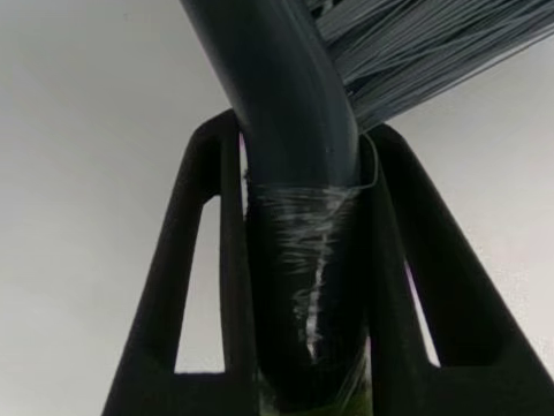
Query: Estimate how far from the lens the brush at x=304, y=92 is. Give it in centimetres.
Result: Approximately 10.6 centimetres
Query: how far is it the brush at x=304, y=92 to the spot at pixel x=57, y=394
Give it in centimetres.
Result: Approximately 15.5 centimetres
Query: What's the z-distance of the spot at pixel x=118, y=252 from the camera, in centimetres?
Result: Approximately 22.0 centimetres
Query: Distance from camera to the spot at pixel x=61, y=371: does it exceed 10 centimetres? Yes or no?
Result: Yes
